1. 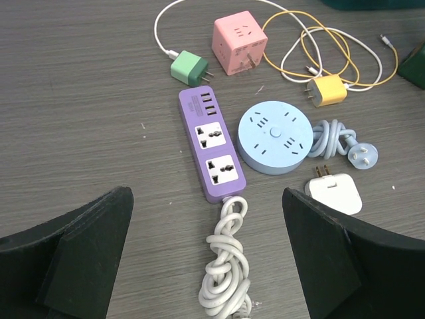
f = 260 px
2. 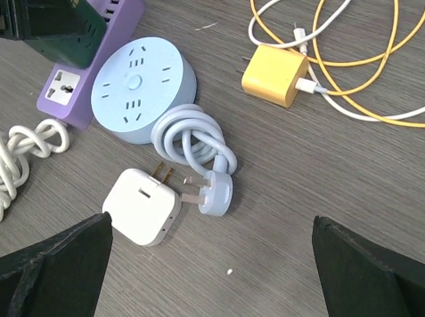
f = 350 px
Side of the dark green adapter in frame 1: right.
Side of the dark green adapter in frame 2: left.
